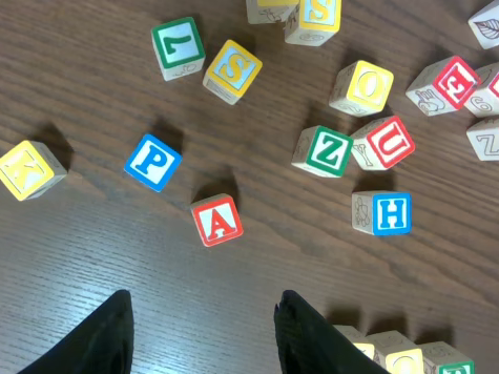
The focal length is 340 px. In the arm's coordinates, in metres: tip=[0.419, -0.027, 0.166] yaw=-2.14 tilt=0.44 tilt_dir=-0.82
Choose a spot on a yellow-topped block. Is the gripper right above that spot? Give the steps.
Yellow-topped block: at (27, 168)
Going straight down, the gripper lands at: (174, 226)
Offset right in the picture ~ -0.099 m
Offset up in the picture ~ 0.043 m
Picture right, in the arm's axes = (cos(yaw), sin(yaw)) = (cos(-2.14), sin(-2.14)) = (-0.539, -0.842)
Picture up, in the arm's axes = (-sin(yaw), cos(yaw)) = (0.842, -0.539)
Move = offset right * picture right + offset up * picture up = -0.099 * (-0.539, -0.842) + 0.043 * (0.842, -0.539) = (0.090, 0.060) m
New position = tip + move = (0.419, -0.027) + (0.090, 0.060) = (0.509, 0.033) m
Distance to move = sqrt(0.090**2 + 0.060**2) = 0.108 m
Lined up (within 0.02 m)? 0.108 >= 0.02, so no
